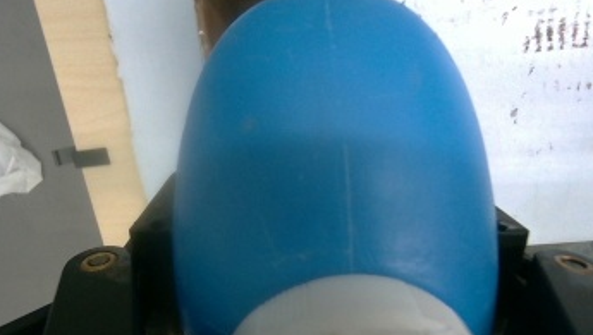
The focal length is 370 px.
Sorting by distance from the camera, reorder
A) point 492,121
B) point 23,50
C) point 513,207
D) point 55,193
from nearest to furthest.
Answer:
point 492,121, point 513,207, point 23,50, point 55,193

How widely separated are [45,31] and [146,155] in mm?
164

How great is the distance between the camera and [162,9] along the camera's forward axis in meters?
0.371

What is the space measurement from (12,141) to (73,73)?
2.689ft

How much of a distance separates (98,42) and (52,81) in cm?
73.4

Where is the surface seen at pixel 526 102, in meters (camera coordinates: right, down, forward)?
(0.240, -0.068, 0.407)

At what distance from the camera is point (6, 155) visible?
987mm

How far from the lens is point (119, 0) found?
14.46 inches

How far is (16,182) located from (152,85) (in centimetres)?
91.7

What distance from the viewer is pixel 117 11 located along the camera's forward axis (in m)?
0.370

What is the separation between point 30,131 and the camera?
0.997m

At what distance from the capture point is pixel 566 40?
0.389 meters

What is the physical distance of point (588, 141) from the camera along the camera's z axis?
42.3 centimetres

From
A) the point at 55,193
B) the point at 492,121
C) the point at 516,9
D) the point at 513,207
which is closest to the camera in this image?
the point at 516,9

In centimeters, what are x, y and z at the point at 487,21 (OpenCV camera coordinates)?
(18.6, -14.3, 38.2)

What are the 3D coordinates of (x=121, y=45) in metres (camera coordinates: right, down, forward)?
(-0.182, -0.127, 0.379)

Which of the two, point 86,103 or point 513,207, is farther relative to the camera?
point 513,207

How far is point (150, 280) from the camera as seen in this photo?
7.8 cm

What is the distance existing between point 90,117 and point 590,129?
21.47 inches

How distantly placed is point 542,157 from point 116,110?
47.4cm

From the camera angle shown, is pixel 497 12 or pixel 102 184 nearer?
pixel 497 12

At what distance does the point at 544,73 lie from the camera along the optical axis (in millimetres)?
399

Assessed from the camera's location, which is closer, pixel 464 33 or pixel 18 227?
pixel 464 33
